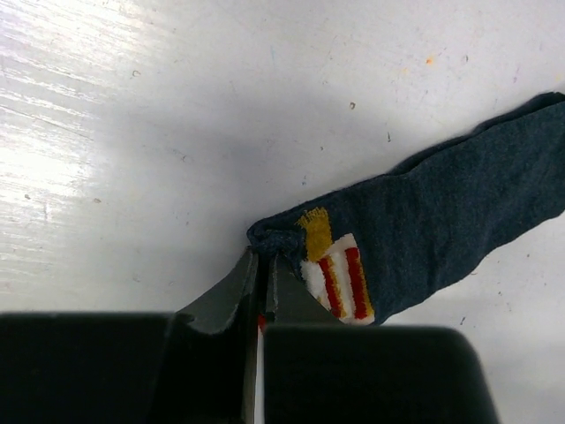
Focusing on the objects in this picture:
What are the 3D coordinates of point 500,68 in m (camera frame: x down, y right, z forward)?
(-0.074, 0.111, 0.173)

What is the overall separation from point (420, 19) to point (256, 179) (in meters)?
0.10

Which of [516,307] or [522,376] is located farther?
[522,376]

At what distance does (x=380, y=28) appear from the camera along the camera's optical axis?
0.475ft

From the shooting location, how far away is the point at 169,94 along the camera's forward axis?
126 mm

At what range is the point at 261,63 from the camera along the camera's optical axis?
0.436 feet

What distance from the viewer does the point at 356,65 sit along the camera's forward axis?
0.480 feet

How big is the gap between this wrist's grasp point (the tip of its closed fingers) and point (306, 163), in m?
0.04

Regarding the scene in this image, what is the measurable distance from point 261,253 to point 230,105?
5.9cm

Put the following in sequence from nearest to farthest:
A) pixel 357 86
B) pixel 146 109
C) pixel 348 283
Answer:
pixel 146 109 < pixel 357 86 < pixel 348 283

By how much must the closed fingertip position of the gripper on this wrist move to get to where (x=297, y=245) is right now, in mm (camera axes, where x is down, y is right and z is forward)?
(-4, 13, 3)

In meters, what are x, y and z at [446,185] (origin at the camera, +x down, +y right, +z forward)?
(-0.015, 0.085, 0.176)

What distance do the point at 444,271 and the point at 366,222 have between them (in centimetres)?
6.1

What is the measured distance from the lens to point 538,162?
192 millimetres

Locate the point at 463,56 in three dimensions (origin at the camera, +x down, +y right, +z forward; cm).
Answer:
(-7.5, 8.7, 16.3)

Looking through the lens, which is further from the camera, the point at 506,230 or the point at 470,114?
the point at 506,230

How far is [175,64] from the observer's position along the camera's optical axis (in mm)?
123

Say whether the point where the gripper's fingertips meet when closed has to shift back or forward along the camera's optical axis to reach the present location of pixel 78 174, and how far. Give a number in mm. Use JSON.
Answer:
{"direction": "back", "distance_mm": 25}

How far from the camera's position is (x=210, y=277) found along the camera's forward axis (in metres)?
0.16

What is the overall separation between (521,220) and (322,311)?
0.607 feet

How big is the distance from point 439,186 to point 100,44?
0.16 metres

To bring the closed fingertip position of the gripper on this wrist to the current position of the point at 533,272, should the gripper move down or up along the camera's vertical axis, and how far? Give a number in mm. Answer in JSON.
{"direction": "down", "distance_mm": 24}

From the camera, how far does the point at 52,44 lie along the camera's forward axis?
109 mm

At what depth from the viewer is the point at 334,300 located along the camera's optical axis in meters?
0.17

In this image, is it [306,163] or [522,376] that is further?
[522,376]

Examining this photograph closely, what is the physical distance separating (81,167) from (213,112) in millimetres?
52

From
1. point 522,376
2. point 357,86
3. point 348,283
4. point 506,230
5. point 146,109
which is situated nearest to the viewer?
point 146,109
